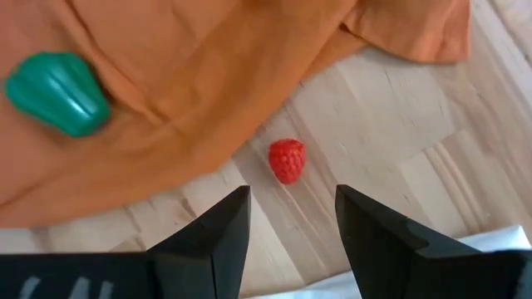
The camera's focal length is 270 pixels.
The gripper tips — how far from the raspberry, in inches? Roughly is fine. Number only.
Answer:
2
